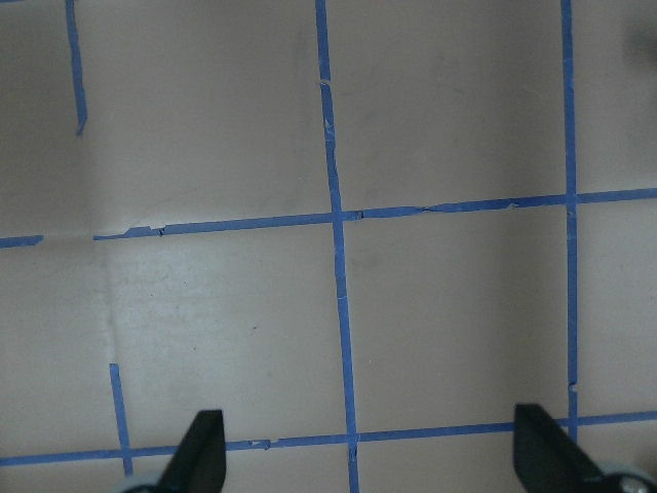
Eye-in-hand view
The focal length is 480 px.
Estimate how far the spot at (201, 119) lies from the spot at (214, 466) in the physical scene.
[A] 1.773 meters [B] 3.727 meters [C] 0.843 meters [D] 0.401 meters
[D]
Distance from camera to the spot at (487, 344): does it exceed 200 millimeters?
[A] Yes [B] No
[A]
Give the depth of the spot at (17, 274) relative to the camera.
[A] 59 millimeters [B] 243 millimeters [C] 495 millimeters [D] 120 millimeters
[C]
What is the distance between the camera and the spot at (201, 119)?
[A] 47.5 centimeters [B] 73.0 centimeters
[A]
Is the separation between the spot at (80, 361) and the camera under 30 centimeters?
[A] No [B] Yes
[A]
